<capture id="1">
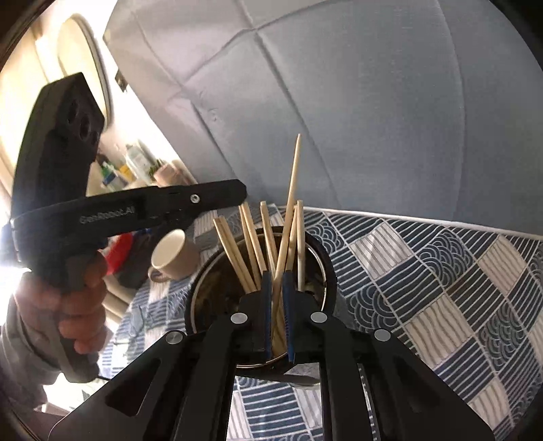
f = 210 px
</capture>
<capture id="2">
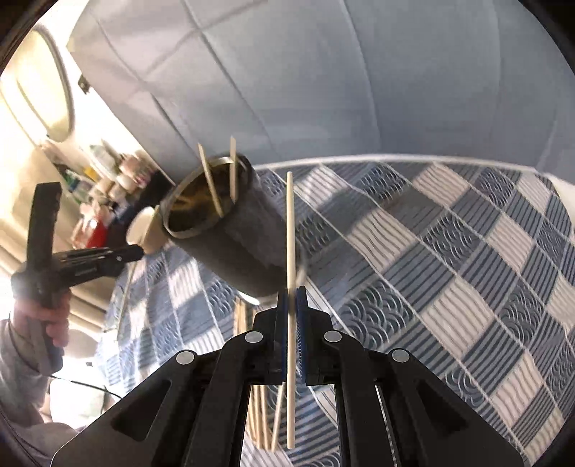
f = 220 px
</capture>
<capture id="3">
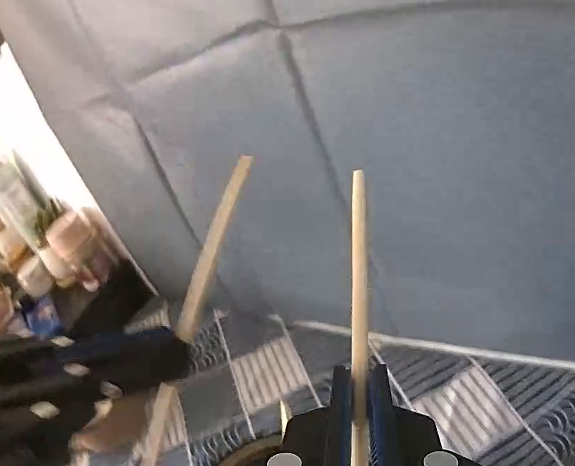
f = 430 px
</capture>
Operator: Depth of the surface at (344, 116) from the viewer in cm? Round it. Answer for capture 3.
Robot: 27 cm
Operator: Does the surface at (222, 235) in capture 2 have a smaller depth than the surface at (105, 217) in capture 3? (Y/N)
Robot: Y
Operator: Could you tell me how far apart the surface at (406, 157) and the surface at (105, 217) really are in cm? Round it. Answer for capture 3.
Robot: 44 cm
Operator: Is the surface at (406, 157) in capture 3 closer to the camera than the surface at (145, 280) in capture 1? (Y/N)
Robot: Y
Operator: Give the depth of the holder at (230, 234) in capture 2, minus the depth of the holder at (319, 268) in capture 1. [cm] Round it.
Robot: 6 cm
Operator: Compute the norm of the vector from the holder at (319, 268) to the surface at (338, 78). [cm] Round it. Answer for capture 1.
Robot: 20 cm
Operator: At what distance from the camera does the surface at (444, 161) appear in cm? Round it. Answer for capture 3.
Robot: 25 cm
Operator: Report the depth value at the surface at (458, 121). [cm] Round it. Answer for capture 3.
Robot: 23 cm
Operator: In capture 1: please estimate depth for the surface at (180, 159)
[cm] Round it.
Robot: 50 cm
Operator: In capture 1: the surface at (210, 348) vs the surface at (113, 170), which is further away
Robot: The surface at (113, 170)
